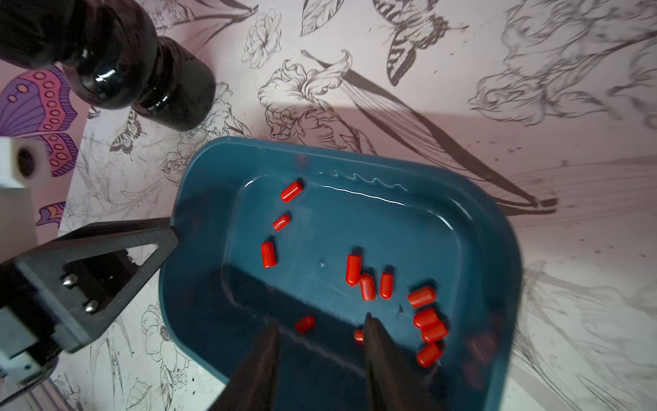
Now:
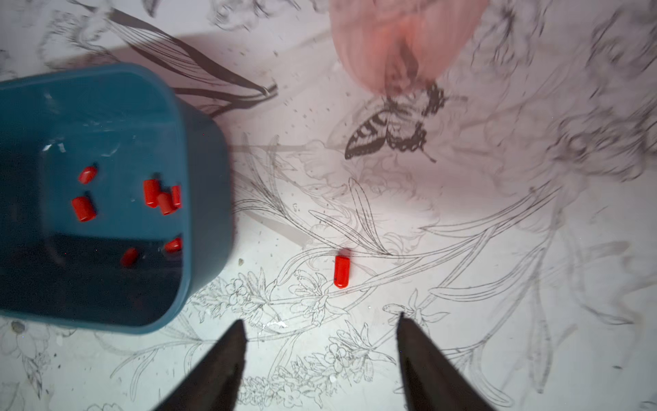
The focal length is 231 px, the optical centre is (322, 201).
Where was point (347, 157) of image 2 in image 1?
out of view
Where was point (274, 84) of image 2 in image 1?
[553, 198]
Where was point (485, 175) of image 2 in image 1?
out of view
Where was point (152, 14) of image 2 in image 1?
[394, 83]
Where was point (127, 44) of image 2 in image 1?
[356, 106]
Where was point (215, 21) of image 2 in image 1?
[477, 105]
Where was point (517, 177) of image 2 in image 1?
out of view
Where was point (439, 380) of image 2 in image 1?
on the gripper
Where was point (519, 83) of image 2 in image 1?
out of view
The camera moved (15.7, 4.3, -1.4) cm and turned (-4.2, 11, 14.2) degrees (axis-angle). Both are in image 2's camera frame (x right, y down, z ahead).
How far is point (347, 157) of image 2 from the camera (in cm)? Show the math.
Same point in image 1: out of view, so can't triangulate
Depth by eye ≈ 18.3 cm
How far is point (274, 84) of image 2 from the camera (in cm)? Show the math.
Same point in image 1: (553, 198)
Lens distortion: small, but non-square pixels can throw off triangulation
Depth by eye ≈ 19.3 cm
